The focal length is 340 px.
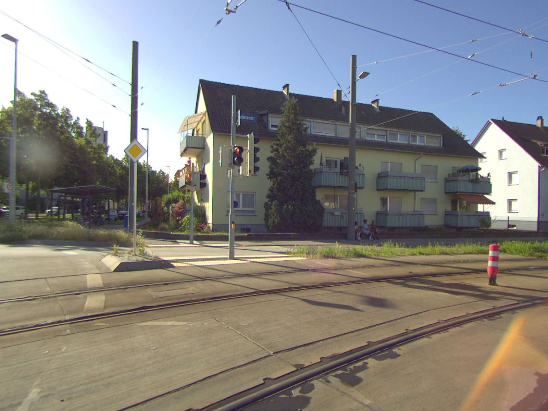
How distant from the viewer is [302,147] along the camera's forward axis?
811 inches

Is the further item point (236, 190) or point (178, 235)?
point (236, 190)

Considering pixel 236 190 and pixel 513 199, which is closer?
pixel 236 190

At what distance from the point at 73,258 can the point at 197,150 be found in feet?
66.4

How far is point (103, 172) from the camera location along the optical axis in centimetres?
4949

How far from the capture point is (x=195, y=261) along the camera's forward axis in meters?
8.31

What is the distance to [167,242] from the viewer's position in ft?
45.8

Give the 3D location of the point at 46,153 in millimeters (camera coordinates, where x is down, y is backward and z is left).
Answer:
(-4994, -32780, 22712)

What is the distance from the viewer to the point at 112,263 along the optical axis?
738 centimetres

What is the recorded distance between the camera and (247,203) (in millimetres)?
23894

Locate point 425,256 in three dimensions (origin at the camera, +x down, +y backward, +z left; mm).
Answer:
(1542, -10782, -4737)

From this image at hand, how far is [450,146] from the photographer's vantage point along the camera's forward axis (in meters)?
31.2

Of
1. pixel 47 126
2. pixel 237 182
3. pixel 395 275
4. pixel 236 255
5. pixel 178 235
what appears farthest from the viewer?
pixel 47 126

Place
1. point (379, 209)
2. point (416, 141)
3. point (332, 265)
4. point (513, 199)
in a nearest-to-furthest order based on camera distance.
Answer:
point (332, 265)
point (379, 209)
point (416, 141)
point (513, 199)

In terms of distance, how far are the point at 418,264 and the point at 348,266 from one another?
2.14 meters

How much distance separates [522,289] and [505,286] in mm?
423

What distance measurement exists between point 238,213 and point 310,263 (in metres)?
15.1

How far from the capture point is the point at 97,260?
808cm

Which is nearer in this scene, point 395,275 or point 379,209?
point 395,275

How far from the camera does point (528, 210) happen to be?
115ft

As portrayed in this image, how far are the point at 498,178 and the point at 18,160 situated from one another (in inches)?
1972

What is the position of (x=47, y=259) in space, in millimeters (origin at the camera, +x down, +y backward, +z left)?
(1250, -7857, 5430)

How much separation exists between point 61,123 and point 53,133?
2.04 metres
